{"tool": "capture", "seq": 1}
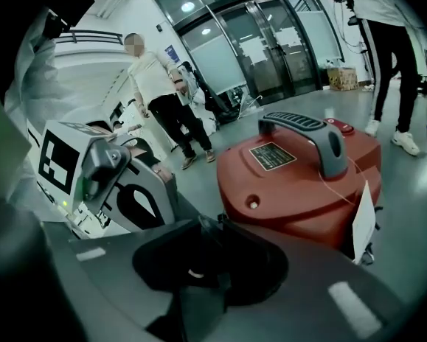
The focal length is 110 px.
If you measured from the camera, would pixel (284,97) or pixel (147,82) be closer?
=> Pixel (147,82).
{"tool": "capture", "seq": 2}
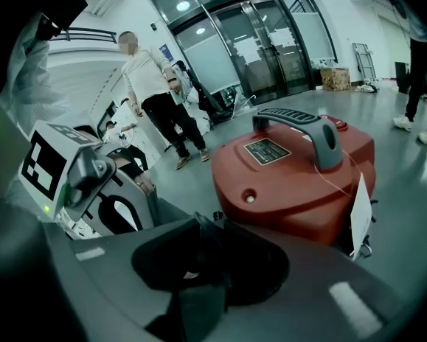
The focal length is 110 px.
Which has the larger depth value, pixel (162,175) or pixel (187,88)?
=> Pixel (187,88).
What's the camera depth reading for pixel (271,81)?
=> 192 cm.
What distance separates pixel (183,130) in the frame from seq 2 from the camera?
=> 113 cm.
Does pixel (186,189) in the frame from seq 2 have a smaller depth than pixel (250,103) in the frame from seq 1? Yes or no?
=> Yes.
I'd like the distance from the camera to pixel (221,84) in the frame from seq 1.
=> 224 cm.
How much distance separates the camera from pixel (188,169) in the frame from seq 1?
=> 132 cm.
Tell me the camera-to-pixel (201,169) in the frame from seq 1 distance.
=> 119 cm.
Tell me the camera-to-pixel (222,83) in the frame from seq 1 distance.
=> 223 cm.
